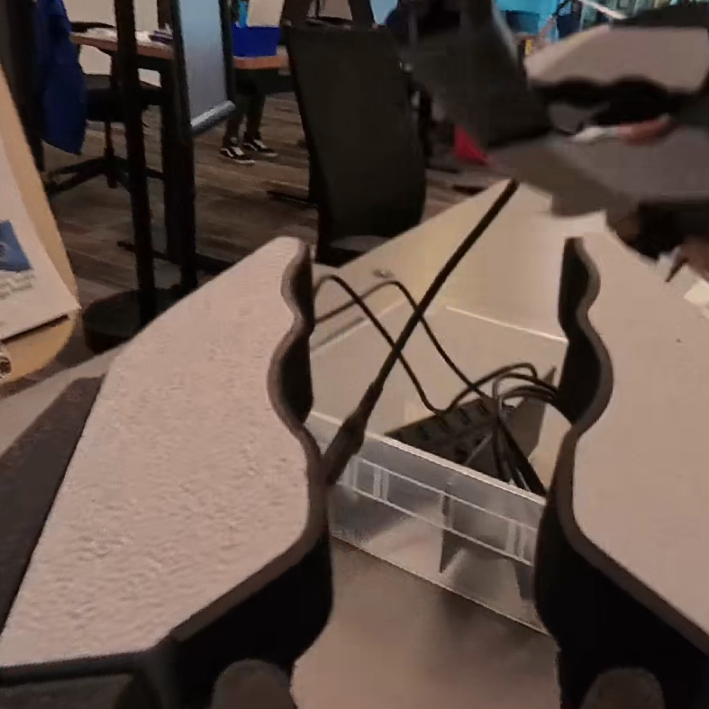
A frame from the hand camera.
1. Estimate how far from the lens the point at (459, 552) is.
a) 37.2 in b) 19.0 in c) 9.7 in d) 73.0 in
b
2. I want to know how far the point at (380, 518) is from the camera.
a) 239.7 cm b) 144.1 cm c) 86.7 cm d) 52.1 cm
d
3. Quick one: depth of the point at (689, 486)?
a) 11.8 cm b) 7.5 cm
b
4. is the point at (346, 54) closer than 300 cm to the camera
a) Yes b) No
a
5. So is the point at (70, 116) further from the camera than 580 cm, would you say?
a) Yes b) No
b
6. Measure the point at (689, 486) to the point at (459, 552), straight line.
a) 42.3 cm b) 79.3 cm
a
